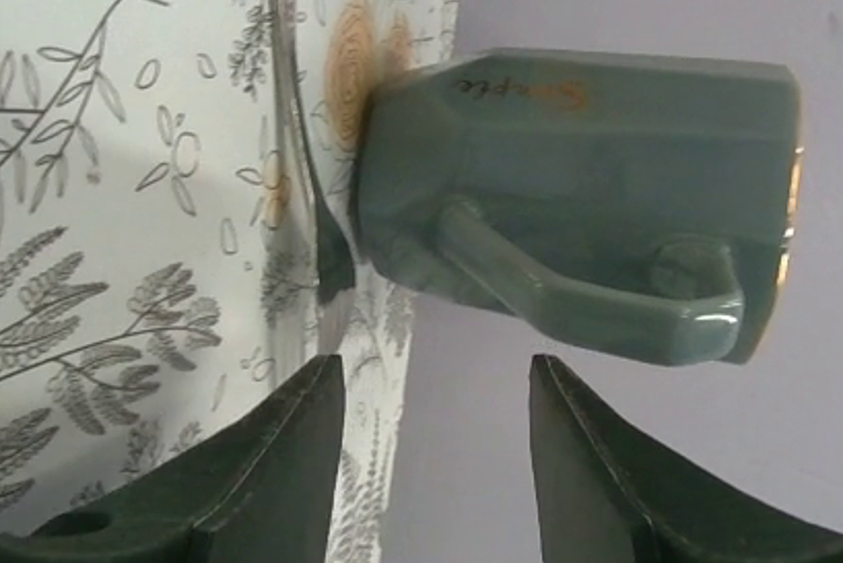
### Tell me if the mug at (x=594, y=196) would slide into a 0.07 m opening without touching the sides. True or false?
False

### Estimate the distance between the camera and the mug at (x=594, y=196). In m, please. A rough figure will do. Leave out the unit.
0.20

